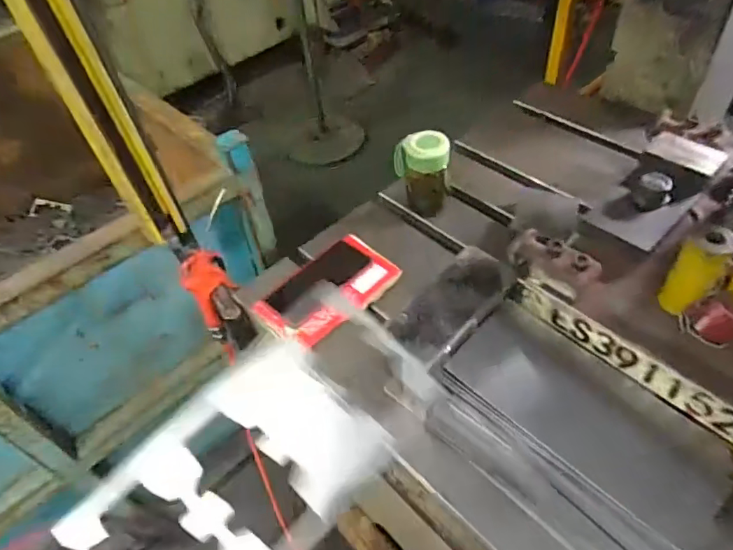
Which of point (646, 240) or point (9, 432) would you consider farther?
point (9, 432)

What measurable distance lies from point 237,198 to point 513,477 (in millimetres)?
740

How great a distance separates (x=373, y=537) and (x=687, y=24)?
1.198 meters

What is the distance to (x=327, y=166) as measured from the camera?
2591mm

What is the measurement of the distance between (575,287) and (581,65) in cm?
88.0

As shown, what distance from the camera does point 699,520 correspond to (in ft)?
1.706

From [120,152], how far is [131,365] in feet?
1.989

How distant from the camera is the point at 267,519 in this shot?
0.360 m

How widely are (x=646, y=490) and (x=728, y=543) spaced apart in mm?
81

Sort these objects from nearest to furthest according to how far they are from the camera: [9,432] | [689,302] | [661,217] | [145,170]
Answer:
[689,302] → [661,217] → [145,170] → [9,432]

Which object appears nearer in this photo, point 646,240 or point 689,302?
point 689,302

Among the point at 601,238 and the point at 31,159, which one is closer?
the point at 601,238

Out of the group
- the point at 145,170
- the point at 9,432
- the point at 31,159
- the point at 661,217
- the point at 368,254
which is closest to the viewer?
the point at 661,217

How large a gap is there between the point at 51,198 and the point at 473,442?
1776 millimetres

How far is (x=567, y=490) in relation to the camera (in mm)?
524

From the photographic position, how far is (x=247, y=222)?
1.088 meters

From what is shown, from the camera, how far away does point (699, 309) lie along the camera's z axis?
0.511 m

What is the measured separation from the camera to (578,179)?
96.0 cm

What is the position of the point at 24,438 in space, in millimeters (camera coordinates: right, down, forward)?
(-620, 296, 945)

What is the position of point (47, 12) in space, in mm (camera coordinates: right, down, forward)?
(-315, -259, 514)

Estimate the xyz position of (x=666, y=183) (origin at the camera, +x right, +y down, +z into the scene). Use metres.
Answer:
(0.349, -0.106, 0.606)

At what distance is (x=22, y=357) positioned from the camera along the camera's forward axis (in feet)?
3.100

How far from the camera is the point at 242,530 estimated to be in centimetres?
35.3
